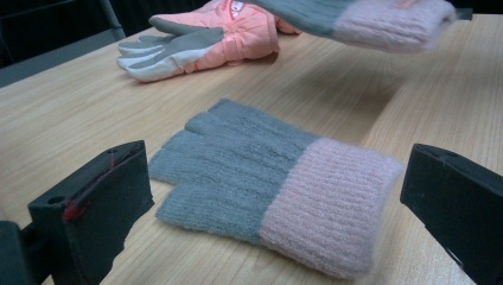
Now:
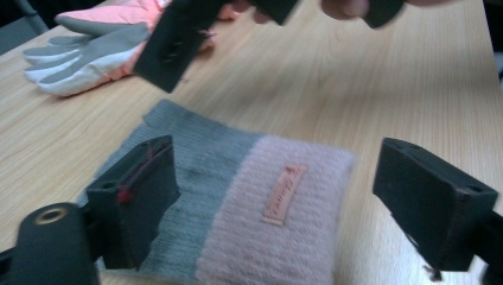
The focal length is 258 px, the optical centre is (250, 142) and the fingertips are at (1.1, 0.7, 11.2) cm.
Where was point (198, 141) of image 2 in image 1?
[256, 132]
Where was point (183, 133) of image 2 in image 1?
[241, 123]
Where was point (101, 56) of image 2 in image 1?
[181, 50]
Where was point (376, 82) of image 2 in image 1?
[439, 94]
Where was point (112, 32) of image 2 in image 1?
[192, 33]
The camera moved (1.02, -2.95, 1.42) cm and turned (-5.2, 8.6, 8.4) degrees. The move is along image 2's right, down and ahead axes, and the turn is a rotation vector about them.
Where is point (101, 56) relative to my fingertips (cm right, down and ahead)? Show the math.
Match in image 1: (181, 50)
Lens distortion: small
With the camera's turn undone = (181, 50) rotated by (5.2, -8.6, -8.4) degrees = (118, 32)
Parallax in y = 32 - 56 = -24 px
Pixels from centre = 32 - 142 = -110 px
Depth = (focal length · move down - pixels from centre · move ahead) / parallax = (258 · (-2.95) - (-110) · 1.42) / (-24) = (-761.1 - (-156.2)) / (-24) = -604.9 / (-24) = 25.2 cm
Right of the camera ≈ -14.7 cm
Down from the camera ≈ -8.5 cm
Offset = (right, down, depth) - fingertips = (-14.7, -8.5, 25.2) - (1.1, 0.7, 11.2) = (-15.8, -9.2, 14.0) cm
Between the fingers? no
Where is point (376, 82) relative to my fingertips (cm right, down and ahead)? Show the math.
Match in image 1: (439, 94)
Lens distortion: small
With the camera's turn undone = (439, 94) rotated by (5.2, -8.6, -8.4) degrees = (379, 52)
Parallax in y = 52 - 82 = -30 px
Pixels from centre = 52 - 142 = -90 px
Depth = (focal length · move down - pixels from centre · move ahead) / parallax = (258 · (-2.95) - (-90) · 1.42) / (-30) = (-761.1 - (-127.8)) / (-30) = -633.3 / (-30) = 21.1 cm
Right of the camera = (x - centre x) · depth / focal length = (376 - 250) · 21.1 / 258 = 10.3 cm
Down from the camera = (y - centre y) · depth / focal length = (82 - 142) · 21.1 / 258 = -4.9 cm
Offset = (right, down, depth) - fingertips = (10.3, -4.9, 21.1) - (1.1, 0.7, 11.2) = (9.2, -5.6, 9.9) cm
Between the fingers? no
